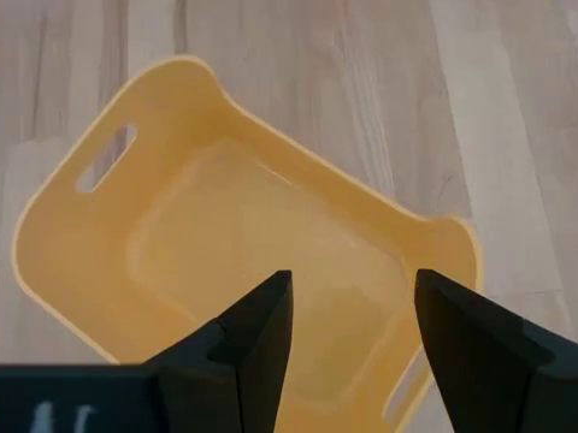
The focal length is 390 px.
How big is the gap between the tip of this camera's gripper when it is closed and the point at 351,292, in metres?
0.141

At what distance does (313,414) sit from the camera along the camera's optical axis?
22.8 centimetres

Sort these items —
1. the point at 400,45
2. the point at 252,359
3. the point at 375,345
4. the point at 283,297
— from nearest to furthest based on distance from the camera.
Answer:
the point at 252,359
the point at 283,297
the point at 375,345
the point at 400,45

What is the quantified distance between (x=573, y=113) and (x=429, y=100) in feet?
0.323

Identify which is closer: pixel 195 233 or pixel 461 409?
pixel 461 409

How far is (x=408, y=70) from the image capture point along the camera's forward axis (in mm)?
275

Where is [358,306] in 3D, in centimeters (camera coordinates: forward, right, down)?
(24.2, 4.4, 5.6)

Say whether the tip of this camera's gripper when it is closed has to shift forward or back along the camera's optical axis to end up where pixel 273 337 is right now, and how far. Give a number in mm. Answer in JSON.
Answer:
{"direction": "back", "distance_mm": 28}

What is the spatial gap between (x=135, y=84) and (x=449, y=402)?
0.202 m

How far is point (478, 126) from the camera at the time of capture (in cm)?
26.0

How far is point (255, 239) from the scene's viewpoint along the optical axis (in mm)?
260

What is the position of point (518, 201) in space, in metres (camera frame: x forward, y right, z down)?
(0.246, 0.151, -0.010)

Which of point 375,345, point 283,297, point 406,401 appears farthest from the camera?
point 375,345

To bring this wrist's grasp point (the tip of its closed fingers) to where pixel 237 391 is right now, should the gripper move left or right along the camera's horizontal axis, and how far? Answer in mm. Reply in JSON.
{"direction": "left", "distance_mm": 26}

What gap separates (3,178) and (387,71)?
0.293 metres

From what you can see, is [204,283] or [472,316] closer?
[472,316]

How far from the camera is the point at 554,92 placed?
0.258m

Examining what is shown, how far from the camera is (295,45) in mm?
292

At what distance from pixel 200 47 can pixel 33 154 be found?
5.84 inches

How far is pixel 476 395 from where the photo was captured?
71 millimetres

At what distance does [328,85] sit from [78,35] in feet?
0.672

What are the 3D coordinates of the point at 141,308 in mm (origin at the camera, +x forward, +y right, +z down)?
(247, -91, 57)

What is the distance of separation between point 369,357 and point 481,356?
17.6cm

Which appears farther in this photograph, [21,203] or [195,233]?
[21,203]

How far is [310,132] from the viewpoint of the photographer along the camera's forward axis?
0.903 ft

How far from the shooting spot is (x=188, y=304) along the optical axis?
0.256 m

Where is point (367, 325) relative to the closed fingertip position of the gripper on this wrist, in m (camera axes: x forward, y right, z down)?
(0.130, 0.031, 0.048)
